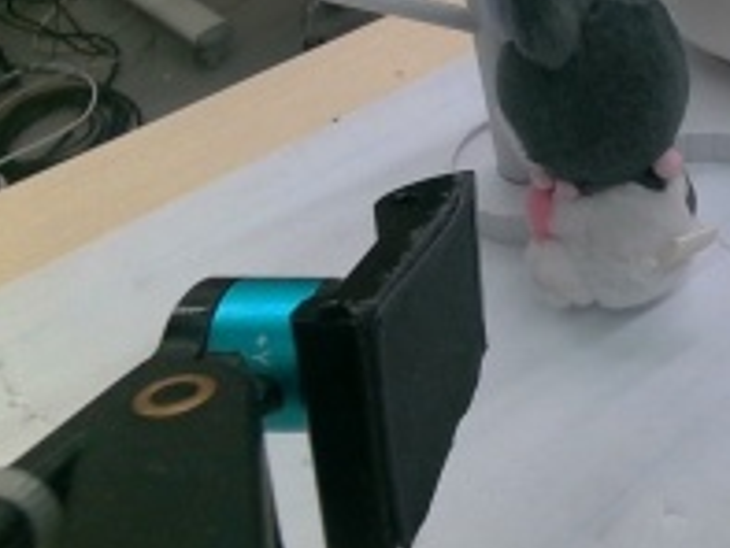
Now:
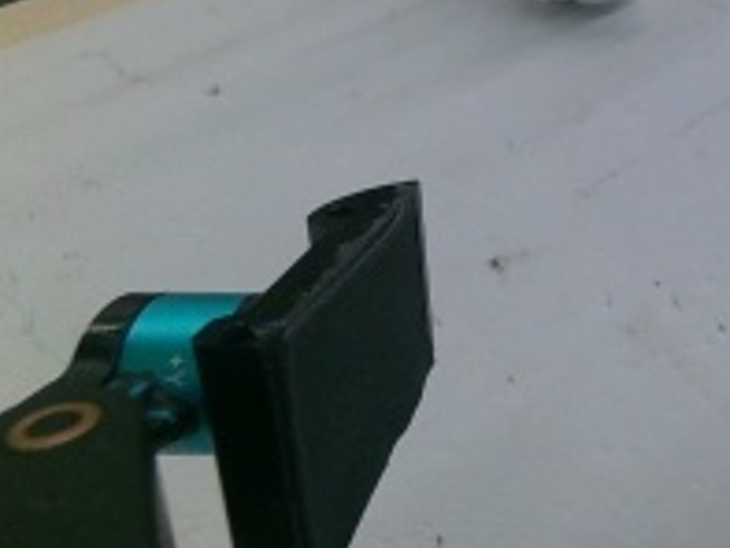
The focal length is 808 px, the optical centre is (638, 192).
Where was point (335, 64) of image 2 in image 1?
hidden
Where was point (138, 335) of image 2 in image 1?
on the gripper
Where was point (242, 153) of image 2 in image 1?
out of view
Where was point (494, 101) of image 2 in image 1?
[490, 483]
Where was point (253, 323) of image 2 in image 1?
on the gripper
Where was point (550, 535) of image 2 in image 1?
out of view
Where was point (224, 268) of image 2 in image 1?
out of view
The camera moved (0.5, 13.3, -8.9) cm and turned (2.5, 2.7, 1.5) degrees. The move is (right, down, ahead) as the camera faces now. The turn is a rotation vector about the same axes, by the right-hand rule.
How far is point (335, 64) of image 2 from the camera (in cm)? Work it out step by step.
Same point in image 1: hidden, so can't triangulate
Depth ≈ 33.5 cm
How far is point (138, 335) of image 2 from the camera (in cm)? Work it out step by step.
Same point in image 1: it moves with the camera, so can't triangulate
Depth ≈ 7.7 cm
